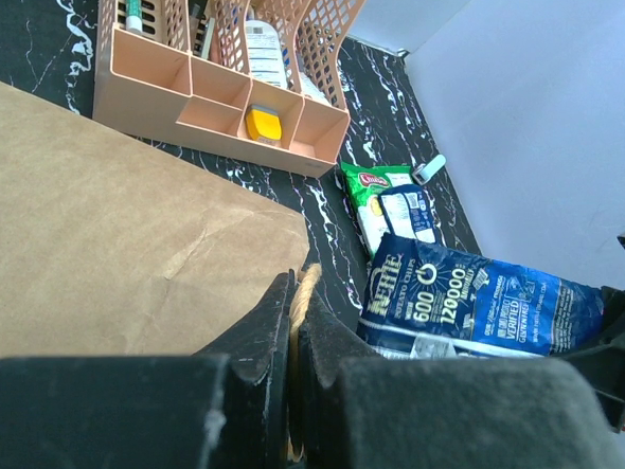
please estimate depth for the spot at <604, 101>

28.6 inches

What's the depth of the spot at <50, 196> in this frame?

8.3 inches

Give me the depth of the spot at <503, 259>.

33.9 inches

When you look at this photo, can you tell me which of the two, the spot at <525, 179> or the spot at <43, 183>, is positioned farther away from the camera that took it?

The spot at <525, 179>

How far does the camera sit from the spot at <584, 327>?

13.0 inches

Is the spot at <404, 21> out past 20 inches from the camera? Reply YES or NO.

YES

